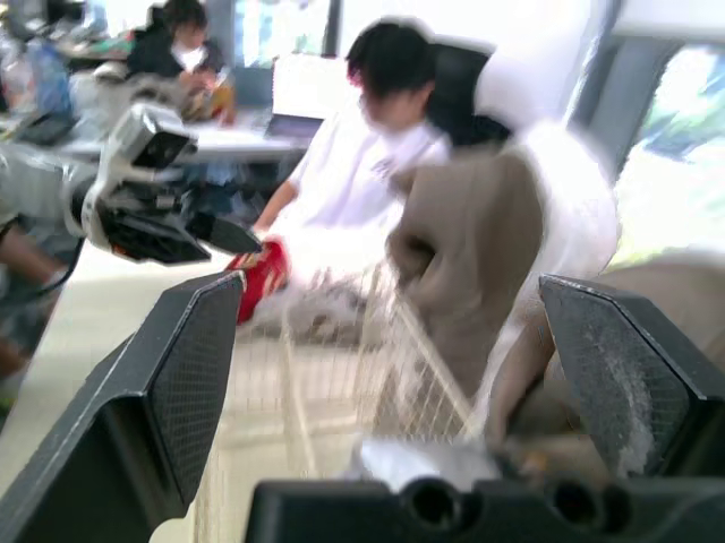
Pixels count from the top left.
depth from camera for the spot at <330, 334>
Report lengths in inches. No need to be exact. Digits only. 21
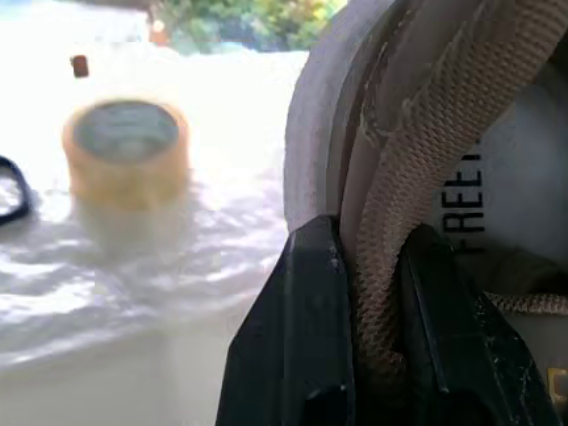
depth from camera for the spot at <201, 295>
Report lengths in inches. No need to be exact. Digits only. 13
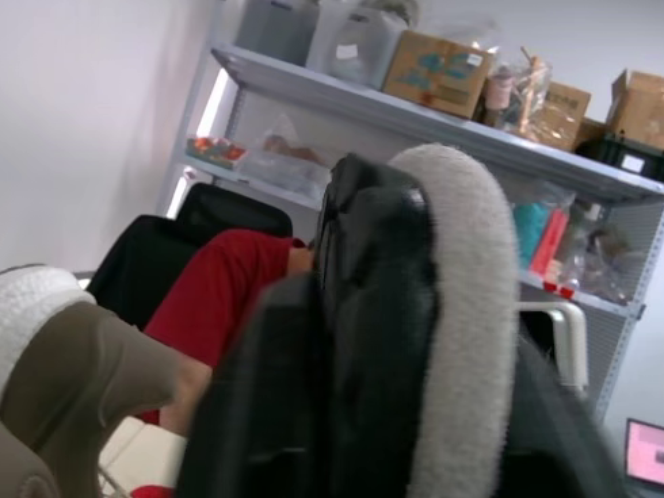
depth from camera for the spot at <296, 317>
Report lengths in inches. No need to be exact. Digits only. 3
